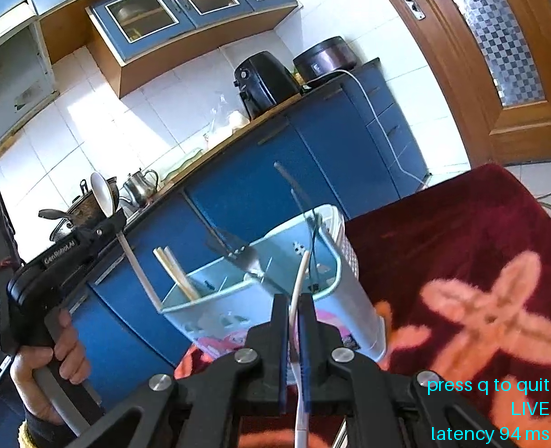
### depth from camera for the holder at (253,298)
20.8 cm

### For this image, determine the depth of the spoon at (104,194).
26.1 cm

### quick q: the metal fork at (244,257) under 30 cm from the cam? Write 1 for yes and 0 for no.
1

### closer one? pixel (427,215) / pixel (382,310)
pixel (382,310)

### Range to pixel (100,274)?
62.9 cm

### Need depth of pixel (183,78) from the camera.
123.8 cm

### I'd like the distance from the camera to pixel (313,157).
101.6 cm

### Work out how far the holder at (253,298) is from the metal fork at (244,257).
4.5 cm

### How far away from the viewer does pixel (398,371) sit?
19.9 cm

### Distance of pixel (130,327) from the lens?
66.4 cm

